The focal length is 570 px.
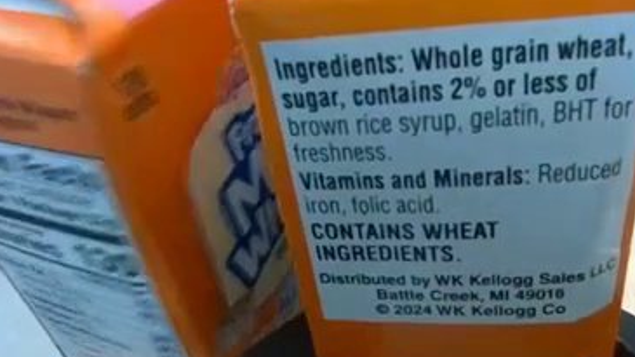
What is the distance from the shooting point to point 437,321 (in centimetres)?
6.7

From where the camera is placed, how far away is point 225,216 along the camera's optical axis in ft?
0.313

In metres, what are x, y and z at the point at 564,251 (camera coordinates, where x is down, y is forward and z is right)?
(0.008, 0.059, 0.028)

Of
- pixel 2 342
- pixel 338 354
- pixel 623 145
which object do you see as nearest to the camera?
pixel 623 145

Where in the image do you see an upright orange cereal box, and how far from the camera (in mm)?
[453, 230], 61 mm

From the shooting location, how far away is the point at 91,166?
7.7 cm

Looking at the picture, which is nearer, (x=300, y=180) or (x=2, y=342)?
(x=300, y=180)

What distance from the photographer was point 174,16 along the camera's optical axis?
0.076 m

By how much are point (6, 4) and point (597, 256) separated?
0.074 m

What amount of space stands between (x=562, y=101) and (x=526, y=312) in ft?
0.088

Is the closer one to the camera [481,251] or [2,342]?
[481,251]

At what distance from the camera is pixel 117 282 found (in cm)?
9.2

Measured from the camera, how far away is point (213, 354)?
4.03 inches

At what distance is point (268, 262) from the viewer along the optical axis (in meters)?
0.109

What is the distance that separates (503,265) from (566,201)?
0.035ft

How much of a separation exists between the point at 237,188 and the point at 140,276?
2.0 cm

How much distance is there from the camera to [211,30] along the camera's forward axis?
0.082 meters

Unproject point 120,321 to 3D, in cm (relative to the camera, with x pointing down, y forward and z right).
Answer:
(2.4, 10.1, -3.3)
